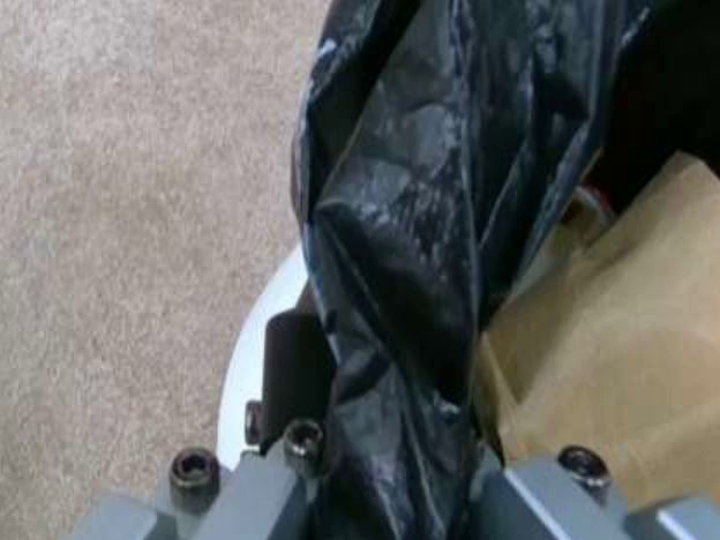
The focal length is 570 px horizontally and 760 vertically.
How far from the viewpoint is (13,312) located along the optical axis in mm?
419

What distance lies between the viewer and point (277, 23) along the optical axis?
654 millimetres

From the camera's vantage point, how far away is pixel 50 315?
42.8cm

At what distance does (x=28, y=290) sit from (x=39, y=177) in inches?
3.42

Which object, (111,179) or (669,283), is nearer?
(669,283)

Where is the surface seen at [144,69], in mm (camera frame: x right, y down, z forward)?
(-221, -154, 562)

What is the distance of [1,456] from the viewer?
1.233 feet

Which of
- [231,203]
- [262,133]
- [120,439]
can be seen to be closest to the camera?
[120,439]

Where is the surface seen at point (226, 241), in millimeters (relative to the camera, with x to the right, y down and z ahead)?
(-124, -20, 515)

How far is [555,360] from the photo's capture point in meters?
0.15

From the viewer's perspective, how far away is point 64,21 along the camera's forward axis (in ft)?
1.80

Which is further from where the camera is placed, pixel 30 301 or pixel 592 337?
pixel 30 301

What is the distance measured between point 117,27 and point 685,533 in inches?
24.01

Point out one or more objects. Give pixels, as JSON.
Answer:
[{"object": "black bag", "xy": [400, 233]}]

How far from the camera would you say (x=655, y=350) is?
150mm

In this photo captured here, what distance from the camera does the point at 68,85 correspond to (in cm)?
52.2

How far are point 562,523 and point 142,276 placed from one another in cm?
44.1

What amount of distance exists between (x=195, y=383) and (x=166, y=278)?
3.08 inches
